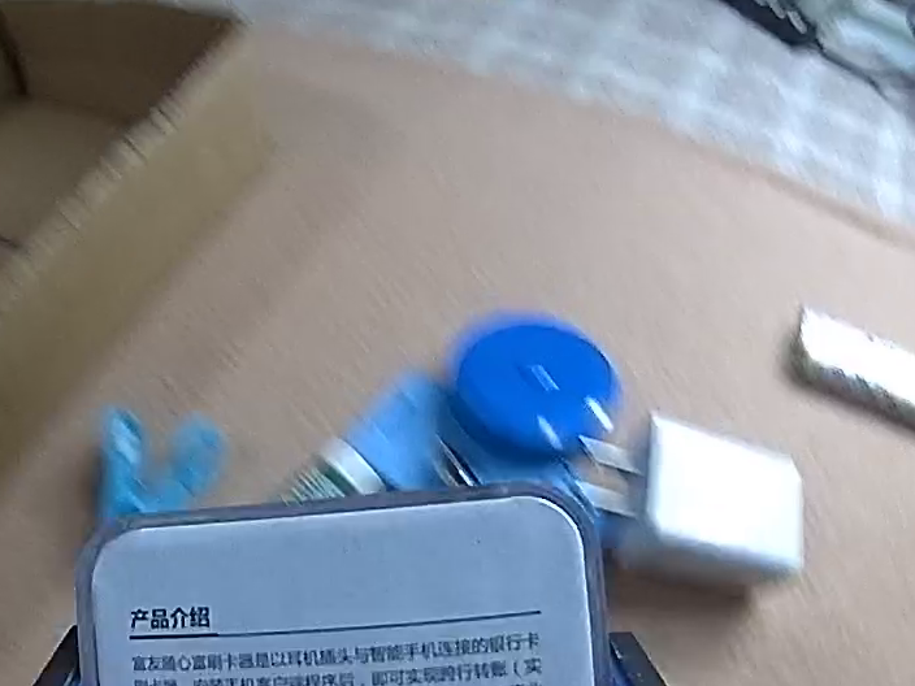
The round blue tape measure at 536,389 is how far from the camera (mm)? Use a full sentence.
The round blue tape measure at 536,389 lies at roughly 224 millimetres from the camera.
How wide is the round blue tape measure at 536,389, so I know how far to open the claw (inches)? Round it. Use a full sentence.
The true width of the round blue tape measure at 536,389 is 2 inches.
